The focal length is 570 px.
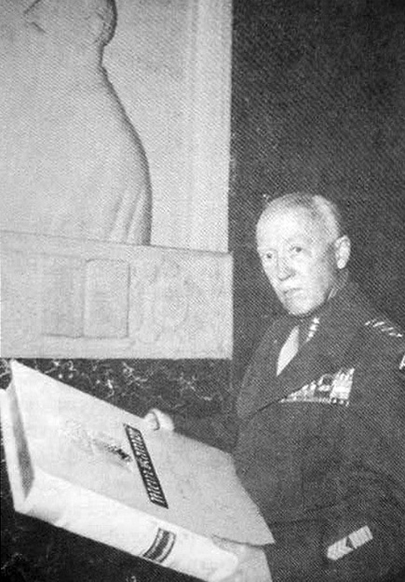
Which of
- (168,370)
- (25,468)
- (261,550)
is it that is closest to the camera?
(25,468)

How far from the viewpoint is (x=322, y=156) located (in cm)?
125

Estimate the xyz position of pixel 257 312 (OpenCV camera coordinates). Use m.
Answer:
(0.11, 0.05, 1.20)

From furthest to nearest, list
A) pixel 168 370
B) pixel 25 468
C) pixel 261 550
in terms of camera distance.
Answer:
pixel 168 370 > pixel 261 550 > pixel 25 468

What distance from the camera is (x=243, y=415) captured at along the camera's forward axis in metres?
1.15

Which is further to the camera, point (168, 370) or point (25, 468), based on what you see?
point (168, 370)

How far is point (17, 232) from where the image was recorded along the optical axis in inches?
39.4

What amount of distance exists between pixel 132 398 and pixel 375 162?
0.73 m

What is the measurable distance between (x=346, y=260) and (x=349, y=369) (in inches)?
9.5

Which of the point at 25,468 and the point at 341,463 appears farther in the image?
the point at 341,463

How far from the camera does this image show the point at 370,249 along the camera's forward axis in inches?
48.4

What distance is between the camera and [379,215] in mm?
1255

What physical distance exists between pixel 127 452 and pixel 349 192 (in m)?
0.72

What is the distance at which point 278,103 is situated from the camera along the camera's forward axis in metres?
1.24

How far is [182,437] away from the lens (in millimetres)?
1081

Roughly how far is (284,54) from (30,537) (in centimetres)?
107

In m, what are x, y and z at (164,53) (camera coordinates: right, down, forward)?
(-0.08, -0.48, 1.16)

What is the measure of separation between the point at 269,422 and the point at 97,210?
53 centimetres

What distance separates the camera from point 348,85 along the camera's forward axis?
128 centimetres

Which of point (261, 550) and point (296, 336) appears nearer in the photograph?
point (261, 550)

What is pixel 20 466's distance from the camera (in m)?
0.82

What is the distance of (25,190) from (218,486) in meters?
0.63

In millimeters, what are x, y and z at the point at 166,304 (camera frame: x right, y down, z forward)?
(-71, 26, 1117)
